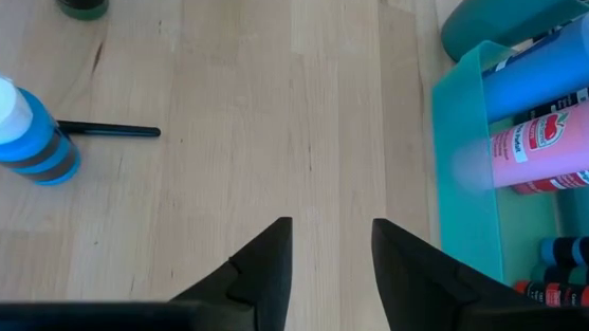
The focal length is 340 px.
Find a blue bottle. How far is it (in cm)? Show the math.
Pixel: (576, 58)
Edges: (554, 32), (576, 89)
Apparent size = sqrt((576 - 554)^2 + (89 - 32)^2) = 61 px
Real size ≈ 4.4 cm
Depth = focal length * real size / apparent size = 340 * 4.4 / 61 = 24.5 cm
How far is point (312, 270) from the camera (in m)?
0.269
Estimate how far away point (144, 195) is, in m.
0.235
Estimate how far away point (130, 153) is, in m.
0.237
